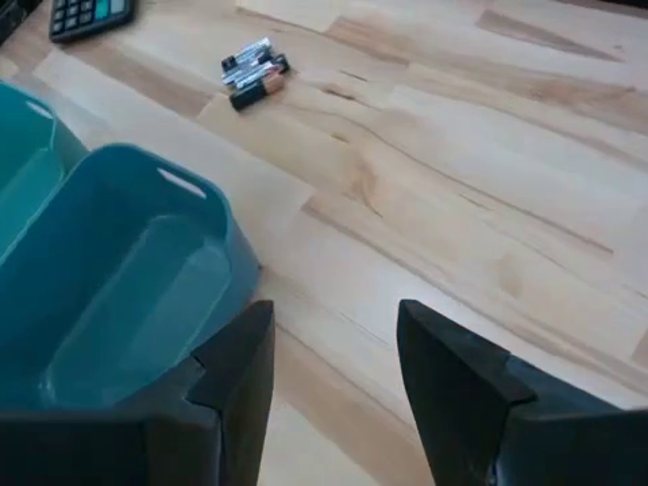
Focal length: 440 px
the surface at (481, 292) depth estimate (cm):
27.1
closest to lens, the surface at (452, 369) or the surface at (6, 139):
surface at (452, 369)
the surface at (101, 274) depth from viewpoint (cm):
33.4
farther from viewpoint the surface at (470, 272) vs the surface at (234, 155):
surface at (234, 155)
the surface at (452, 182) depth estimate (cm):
30.7
